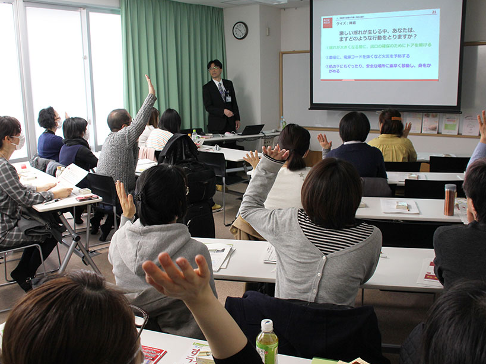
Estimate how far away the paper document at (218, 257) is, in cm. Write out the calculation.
Edge pixels: (217, 243), (217, 271)
True size ~ 15.5 cm
Size in the image = 271 - 243 = 28 px
Focal length ~ 470 px
Distance from the camera = focal length * true size / size in the image = 470 * 15.5 / 28 = 260.2 cm
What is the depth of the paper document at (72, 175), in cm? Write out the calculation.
Edge pixels: (59, 187), (79, 167)
True size ~ 23.3 cm
Size in the image = sqrt((79 - 59)**2 + (187 - 167)**2) = 28 px
Distance from the camera = focal length * true size / size in the image = 470 * 23.3 / 28 = 391.1 cm
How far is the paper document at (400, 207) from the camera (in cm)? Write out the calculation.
Edge pixels: (380, 206), (417, 207)
True size ~ 25.7 cm
Size in the image = sqrt((417 - 380)**2 + (207 - 206)**2) = 37 px
Distance from the camera = focal length * true size / size in the image = 470 * 25.7 / 37 = 326.5 cm
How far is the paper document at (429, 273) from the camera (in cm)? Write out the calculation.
Edge pixels: (433, 258), (433, 286)
True size ~ 13.0 cm
Size in the image = 286 - 258 = 28 px
Distance from the camera = focal length * true size / size in the image = 470 * 13.0 / 28 = 218.2 cm
